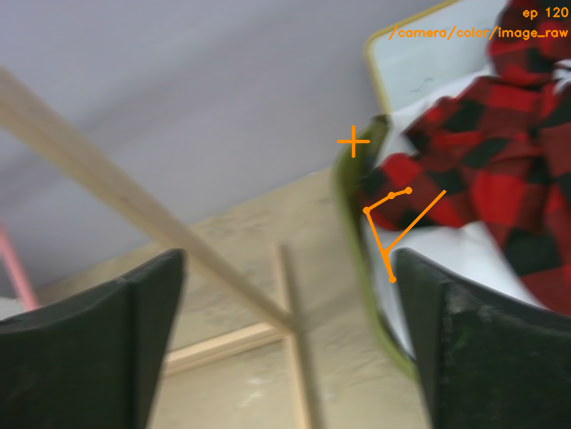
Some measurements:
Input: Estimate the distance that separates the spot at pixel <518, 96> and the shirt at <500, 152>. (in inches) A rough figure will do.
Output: 3 in.
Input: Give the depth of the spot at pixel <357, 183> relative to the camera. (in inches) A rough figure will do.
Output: 15 in.
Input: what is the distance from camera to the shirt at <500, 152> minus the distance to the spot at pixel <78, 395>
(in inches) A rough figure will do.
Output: 8 in.
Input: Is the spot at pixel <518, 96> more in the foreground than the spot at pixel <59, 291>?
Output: Yes.
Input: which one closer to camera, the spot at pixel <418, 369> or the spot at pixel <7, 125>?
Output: The spot at pixel <418, 369>.
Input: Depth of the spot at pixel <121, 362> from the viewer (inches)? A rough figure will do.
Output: 4 in.
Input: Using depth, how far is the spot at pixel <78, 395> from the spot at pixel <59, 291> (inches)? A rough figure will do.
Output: 31 in.
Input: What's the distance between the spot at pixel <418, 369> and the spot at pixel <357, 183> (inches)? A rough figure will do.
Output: 11 in.
